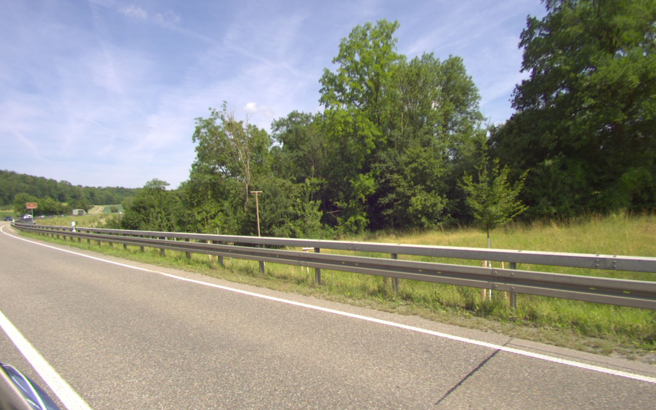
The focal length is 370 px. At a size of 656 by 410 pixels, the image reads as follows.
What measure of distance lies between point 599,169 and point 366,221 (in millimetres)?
20204

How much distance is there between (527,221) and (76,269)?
29039 mm

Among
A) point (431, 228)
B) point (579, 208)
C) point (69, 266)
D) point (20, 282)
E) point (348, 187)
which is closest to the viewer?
point (20, 282)

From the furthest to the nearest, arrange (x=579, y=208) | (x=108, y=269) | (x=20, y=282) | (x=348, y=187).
(x=348, y=187) > (x=579, y=208) > (x=108, y=269) > (x=20, y=282)

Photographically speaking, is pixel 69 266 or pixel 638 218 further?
pixel 638 218

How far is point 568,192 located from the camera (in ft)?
88.7

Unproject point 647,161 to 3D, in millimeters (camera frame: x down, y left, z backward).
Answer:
(-2704, -20402, -23614)

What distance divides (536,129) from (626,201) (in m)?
9.22

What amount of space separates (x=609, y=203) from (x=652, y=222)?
308cm

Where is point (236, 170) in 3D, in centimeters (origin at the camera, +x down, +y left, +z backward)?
(-416, 1134, -4609)

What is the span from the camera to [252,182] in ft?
144

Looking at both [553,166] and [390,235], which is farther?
[390,235]

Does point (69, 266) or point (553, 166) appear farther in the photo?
point (553, 166)

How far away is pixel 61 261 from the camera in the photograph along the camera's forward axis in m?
13.2

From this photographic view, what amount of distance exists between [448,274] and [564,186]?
49.3 feet

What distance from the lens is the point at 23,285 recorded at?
8.31 m

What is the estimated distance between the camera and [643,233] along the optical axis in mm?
19748

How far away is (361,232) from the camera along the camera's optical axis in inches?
1506

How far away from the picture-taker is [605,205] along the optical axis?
24850 millimetres

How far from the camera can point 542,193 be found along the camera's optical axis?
2686 centimetres

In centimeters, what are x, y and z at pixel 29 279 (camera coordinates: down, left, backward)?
(182, 744, -923)

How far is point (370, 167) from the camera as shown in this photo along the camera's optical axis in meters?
43.6

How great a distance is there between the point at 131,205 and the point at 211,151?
131 feet
